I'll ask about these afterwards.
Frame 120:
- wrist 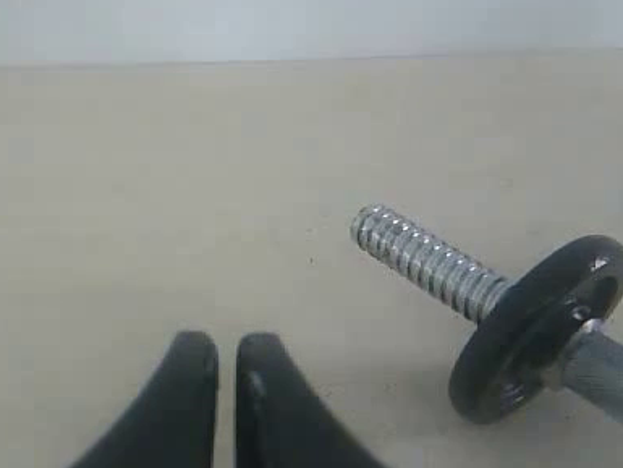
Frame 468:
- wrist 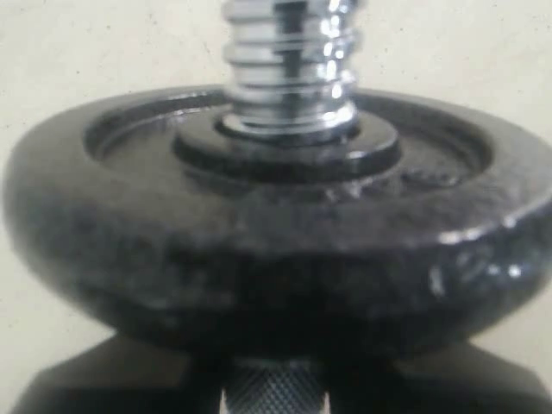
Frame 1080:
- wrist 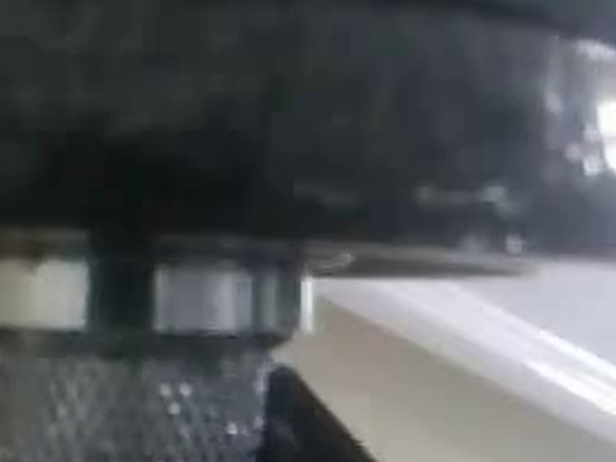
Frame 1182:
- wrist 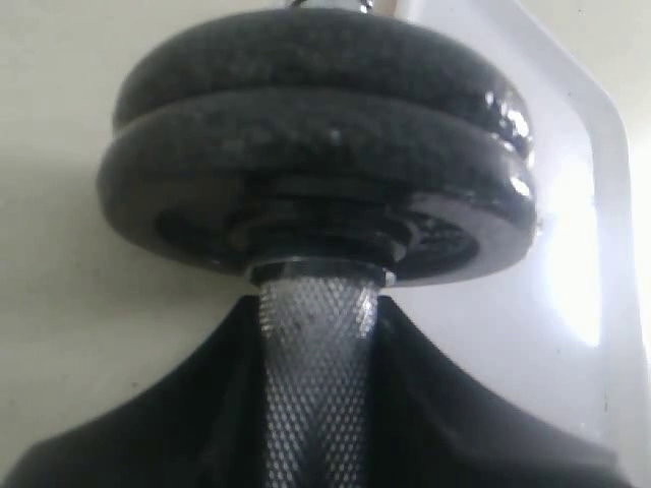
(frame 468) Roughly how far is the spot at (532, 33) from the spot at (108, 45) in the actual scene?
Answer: 0.216 m
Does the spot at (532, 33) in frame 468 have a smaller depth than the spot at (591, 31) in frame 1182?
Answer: yes
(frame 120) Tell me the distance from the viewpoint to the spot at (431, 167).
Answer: 0.536 m
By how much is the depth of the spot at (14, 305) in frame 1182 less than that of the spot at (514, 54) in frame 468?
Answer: 0.089 m
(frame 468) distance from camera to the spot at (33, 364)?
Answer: 0.197 m
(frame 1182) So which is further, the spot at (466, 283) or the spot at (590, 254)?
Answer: the spot at (590, 254)
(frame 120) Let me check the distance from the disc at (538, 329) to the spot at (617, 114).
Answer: 0.339 m
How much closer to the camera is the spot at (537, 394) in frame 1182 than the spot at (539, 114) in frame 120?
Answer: 0.366 m
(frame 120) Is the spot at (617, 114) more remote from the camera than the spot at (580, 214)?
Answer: yes
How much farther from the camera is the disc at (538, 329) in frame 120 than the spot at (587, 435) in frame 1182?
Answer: 0.070 m
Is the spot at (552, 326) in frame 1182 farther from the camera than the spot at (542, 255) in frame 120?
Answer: no
